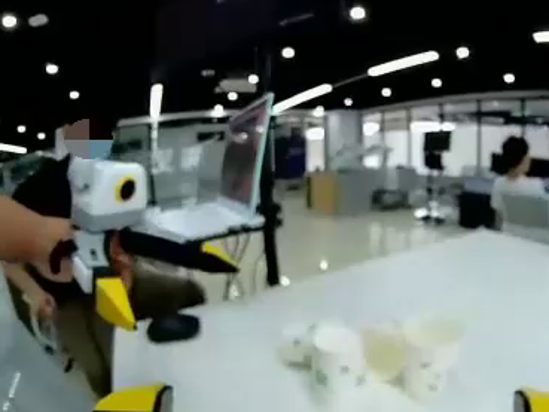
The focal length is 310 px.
<question>please estimate depth for the point at (69,258)
[cm] No need to be exact. Return JSON.</question>
<answer>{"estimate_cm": 26}</answer>
<question>What distance is the point at (463,42) from the camera at in cm? No need to be exact. Return JSON.</question>
<answer>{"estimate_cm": 356}</answer>
<question>Which is the more faraway one, the point at (463,107) or the point at (357,342)? Return JSON.</question>
<answer>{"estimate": "point at (463,107)"}</answer>
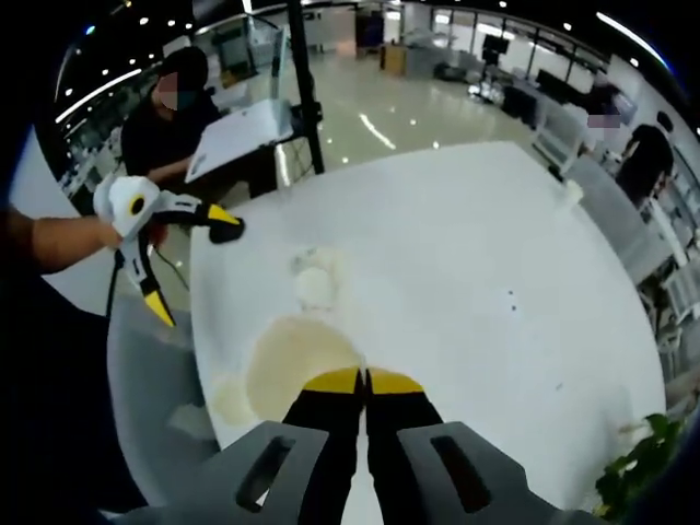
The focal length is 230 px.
<question>please estimate depth for the point at (488,387)
[cm] No need to be exact. Return JSON.</question>
<answer>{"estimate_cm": 30}</answer>
<question>What distance is the point at (223,222) from the camera at in cm? No need to be exact. Return JSON.</question>
<answer>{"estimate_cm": 29}</answer>
<question>Which is the more faraway one, the point at (485,364) or the point at (210,235)? Return JSON.</question>
<answer>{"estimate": "point at (210,235)"}</answer>
